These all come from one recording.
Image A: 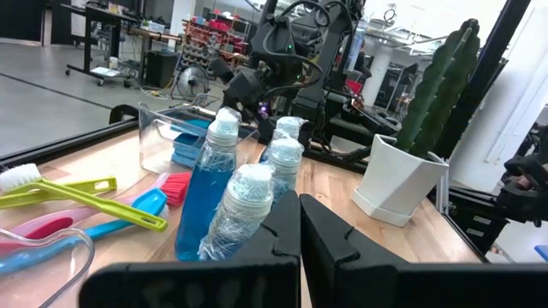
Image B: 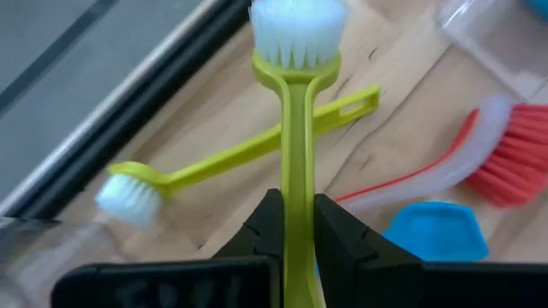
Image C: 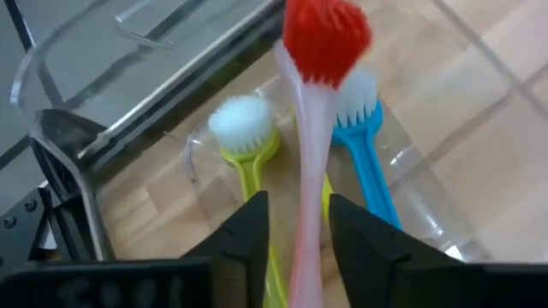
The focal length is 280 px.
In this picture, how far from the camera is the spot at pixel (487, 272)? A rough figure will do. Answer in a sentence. In this image, the depth of the spot at pixel (487, 272) is roughly 4 cm.
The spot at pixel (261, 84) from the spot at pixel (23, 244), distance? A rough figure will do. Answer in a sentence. Measured in 3D, the distance from the spot at pixel (261, 84) to the spot at pixel (23, 244) is 21 cm.
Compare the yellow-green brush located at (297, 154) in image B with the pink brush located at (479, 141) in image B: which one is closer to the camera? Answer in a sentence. Between the yellow-green brush located at (297, 154) in image B and the pink brush located at (479, 141) in image B, the one that comes first in depth is the yellow-green brush.
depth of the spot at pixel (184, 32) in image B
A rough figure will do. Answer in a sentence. The camera depth at the spot at pixel (184, 32) in image B is 21 cm.
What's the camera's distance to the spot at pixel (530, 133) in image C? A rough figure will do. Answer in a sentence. The z-distance from the camera to the spot at pixel (530, 133) in image C is 19 cm.
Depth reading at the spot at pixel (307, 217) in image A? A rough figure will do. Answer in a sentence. The spot at pixel (307, 217) in image A has a depth from the camera of 8 cm.
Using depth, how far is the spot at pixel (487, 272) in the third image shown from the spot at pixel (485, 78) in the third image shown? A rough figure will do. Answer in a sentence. Going straight from the spot at pixel (487, 272) in the third image shown to the spot at pixel (485, 78) in the third image shown covers 23 cm.
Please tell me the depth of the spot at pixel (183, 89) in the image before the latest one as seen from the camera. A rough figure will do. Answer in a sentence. The spot at pixel (183, 89) in the image before the latest one sits 22 cm from the camera.
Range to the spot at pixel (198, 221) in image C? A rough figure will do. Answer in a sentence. The distance between the lens and the spot at pixel (198, 221) in image C is 22 cm.
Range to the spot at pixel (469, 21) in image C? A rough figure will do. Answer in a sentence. The distance between the lens and the spot at pixel (469, 21) in image C is 22 cm.
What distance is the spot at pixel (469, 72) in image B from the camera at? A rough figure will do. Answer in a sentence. The z-distance from the camera to the spot at pixel (469, 72) in image B is 20 cm.
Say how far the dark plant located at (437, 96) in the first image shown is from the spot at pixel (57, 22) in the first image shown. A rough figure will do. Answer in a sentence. A straight line from the dark plant located at (437, 96) in the first image shown to the spot at pixel (57, 22) in the first image shown would be 524 cm long.
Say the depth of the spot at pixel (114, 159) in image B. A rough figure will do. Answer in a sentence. The spot at pixel (114, 159) in image B appears at a camera distance of 22 cm.
